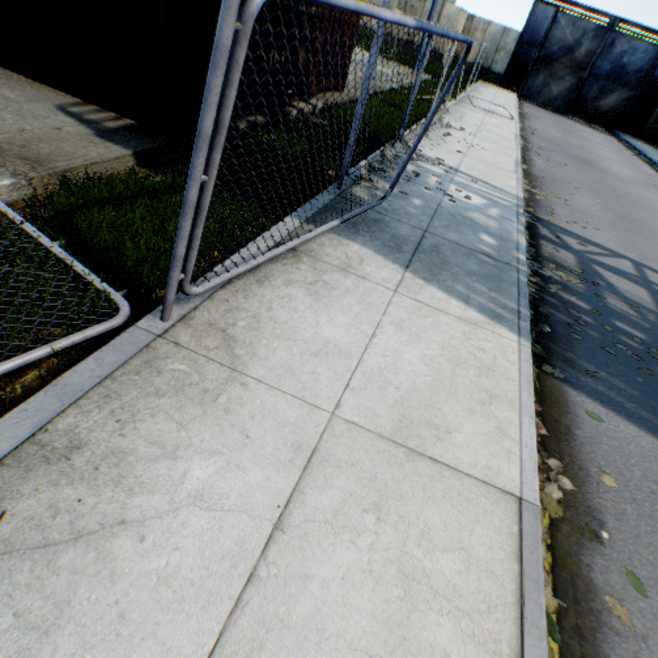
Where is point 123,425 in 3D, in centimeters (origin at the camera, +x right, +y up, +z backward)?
(-113, -54, -244)

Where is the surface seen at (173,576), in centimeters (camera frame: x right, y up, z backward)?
(-68, -110, -191)

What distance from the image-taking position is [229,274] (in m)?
3.47

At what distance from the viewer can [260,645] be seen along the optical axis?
5.83ft

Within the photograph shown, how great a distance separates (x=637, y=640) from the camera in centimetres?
227

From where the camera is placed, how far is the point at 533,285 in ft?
18.4

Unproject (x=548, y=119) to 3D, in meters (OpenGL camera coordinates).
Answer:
(13.40, 12.71, -24.43)

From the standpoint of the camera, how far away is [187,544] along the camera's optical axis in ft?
6.64

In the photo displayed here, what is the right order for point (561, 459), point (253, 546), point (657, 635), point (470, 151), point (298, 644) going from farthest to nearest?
1. point (470, 151)
2. point (561, 459)
3. point (657, 635)
4. point (253, 546)
5. point (298, 644)

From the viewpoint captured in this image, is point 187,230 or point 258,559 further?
point 187,230

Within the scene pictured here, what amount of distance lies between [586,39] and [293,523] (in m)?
38.6

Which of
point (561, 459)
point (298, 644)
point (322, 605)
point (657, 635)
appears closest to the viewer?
point (298, 644)

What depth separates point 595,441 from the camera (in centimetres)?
348

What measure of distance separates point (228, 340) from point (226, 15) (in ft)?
6.45

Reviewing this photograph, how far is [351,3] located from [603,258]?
6.97 m

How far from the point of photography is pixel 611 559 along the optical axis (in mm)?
2635

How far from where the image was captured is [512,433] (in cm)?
305

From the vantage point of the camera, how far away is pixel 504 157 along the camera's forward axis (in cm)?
1098

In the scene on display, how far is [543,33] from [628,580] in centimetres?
3752

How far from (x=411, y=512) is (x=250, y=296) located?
214 centimetres

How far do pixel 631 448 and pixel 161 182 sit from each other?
5.52m

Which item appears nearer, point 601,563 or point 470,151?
point 601,563

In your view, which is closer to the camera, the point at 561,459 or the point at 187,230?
the point at 187,230
